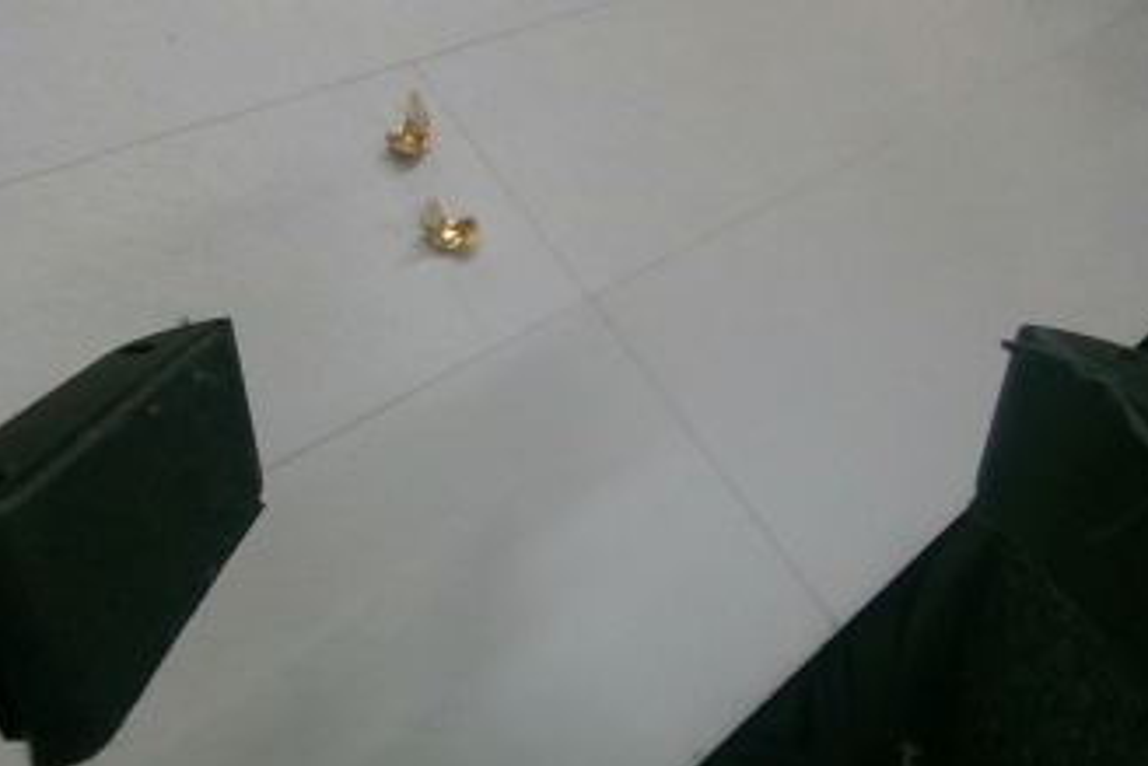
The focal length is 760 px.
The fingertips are seventy-seven millimetres off the work surface.
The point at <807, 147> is zero millimetres above the work surface.
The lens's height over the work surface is one hundred sixty-nine millimetres.
